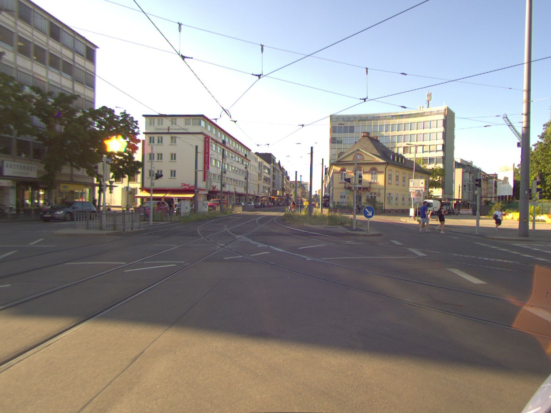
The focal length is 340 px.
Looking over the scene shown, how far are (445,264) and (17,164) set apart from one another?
35.1 meters

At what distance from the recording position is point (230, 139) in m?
77.1

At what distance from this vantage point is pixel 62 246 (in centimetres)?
1121

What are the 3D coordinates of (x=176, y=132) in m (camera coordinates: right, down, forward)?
(-17.01, -12.23, 59.38)

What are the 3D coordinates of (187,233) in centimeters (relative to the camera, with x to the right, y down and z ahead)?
(-402, 118, 1582)

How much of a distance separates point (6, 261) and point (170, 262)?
13.1 feet

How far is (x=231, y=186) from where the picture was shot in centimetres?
7954

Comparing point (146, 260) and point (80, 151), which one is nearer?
point (146, 260)

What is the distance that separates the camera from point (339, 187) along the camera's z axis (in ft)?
210

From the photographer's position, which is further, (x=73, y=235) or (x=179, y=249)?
(x=73, y=235)

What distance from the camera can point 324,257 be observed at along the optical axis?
9382 mm

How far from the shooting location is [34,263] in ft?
26.9

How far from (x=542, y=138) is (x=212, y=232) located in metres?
68.9

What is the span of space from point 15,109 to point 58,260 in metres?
20.6

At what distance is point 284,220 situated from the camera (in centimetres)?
2746

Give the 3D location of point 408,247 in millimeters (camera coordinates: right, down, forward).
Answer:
(4665, 1369, 11757)

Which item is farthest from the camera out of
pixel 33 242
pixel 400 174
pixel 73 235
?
pixel 400 174

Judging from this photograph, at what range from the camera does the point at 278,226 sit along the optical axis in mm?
20822

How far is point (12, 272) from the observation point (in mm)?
7287

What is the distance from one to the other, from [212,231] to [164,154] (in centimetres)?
4696

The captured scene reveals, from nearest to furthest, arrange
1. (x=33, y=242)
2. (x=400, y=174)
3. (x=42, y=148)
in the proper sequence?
(x=33, y=242)
(x=42, y=148)
(x=400, y=174)

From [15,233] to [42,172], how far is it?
80.7 ft
